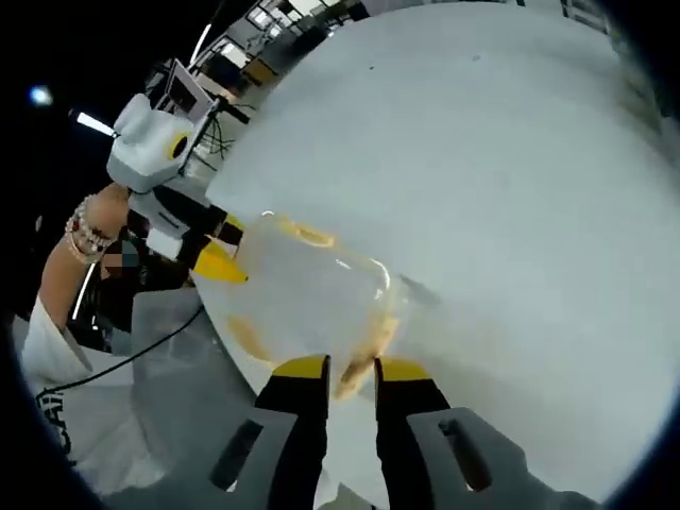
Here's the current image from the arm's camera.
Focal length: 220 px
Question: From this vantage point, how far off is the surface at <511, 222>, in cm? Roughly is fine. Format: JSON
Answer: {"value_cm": 15}

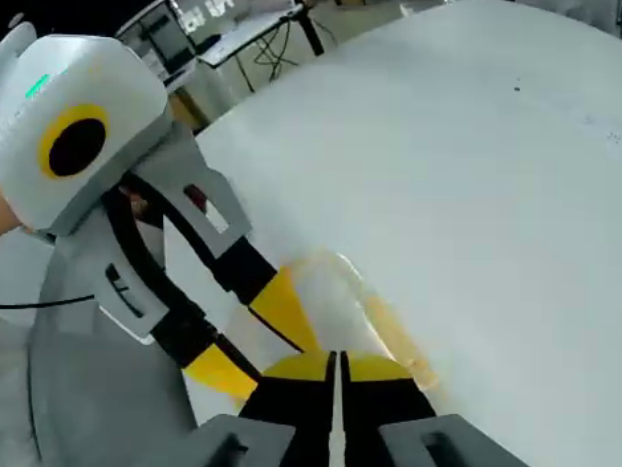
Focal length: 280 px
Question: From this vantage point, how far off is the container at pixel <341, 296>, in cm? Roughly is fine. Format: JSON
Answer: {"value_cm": 25}

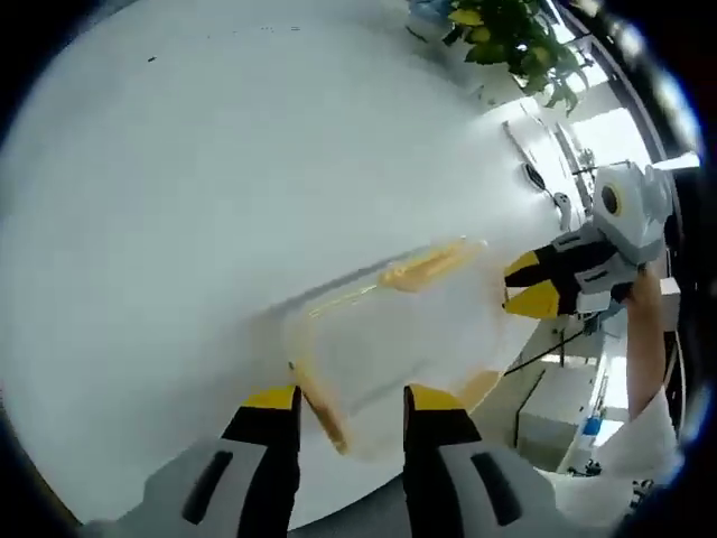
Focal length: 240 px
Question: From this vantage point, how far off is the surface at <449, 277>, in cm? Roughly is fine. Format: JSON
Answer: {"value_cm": 24}

